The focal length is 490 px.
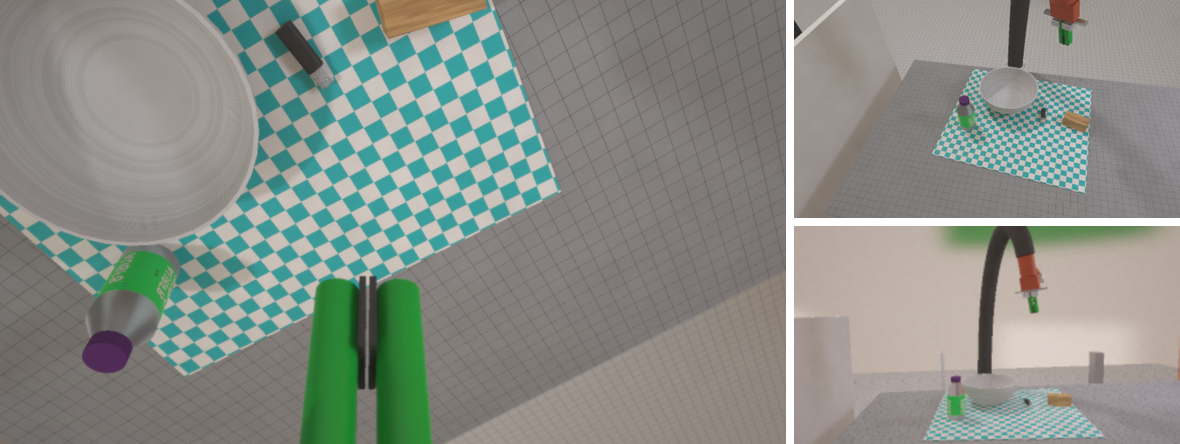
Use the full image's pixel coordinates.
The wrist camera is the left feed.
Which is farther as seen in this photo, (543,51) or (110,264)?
(110,264)

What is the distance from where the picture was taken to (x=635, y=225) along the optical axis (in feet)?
1.685

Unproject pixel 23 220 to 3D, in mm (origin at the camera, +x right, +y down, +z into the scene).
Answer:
(-315, -1, 417)

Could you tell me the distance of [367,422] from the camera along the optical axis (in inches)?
24.07

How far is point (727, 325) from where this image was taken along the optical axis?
1.951 m

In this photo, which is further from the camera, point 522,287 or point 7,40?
point 522,287

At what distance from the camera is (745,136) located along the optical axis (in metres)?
0.478

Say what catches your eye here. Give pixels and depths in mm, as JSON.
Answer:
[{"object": "bowl", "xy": [107, 110], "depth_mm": 378}, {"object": "bottle", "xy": [129, 306], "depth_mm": 374}, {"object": "plug", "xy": [304, 53], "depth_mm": 370}, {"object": "block", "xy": [423, 7], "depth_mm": 346}]

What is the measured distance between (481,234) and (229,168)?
24.8cm

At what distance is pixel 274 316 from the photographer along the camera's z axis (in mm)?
505

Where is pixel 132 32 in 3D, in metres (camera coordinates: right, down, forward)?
(-0.187, -0.136, 0.352)

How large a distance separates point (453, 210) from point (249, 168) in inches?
7.97

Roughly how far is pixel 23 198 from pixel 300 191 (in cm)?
20.2

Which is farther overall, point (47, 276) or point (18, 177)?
point (47, 276)

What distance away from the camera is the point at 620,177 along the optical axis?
1.579 ft

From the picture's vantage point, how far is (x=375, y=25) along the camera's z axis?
14.90 inches

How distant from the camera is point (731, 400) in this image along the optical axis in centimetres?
220.4

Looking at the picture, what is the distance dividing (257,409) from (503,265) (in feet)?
1.074
